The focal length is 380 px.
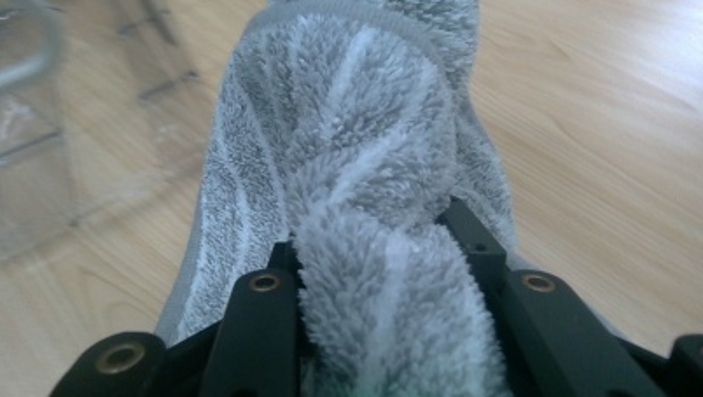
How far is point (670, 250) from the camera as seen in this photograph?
0.184m

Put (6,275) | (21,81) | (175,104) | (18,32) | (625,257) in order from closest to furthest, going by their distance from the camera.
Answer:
(625,257) < (6,275) < (175,104) < (21,81) < (18,32)

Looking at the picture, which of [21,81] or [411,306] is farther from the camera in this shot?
[21,81]

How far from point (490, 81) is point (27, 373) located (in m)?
0.298

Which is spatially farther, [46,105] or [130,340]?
[46,105]

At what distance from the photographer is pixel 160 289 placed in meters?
0.195

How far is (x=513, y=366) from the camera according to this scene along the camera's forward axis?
0.212 ft

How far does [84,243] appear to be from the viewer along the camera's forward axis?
0.691 feet

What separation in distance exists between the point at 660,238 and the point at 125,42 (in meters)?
0.367

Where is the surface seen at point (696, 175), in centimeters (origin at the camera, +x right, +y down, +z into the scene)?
(17.9, -1.2, 20.0)

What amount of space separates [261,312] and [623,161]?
8.64 inches

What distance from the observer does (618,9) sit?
25.8 cm

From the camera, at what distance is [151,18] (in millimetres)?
297

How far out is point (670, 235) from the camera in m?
0.187

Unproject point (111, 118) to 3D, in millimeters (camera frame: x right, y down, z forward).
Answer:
(-163, -55, 253)

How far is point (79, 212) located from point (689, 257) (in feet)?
1.063

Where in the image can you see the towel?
(368, 165)

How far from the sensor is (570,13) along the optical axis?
26.0cm
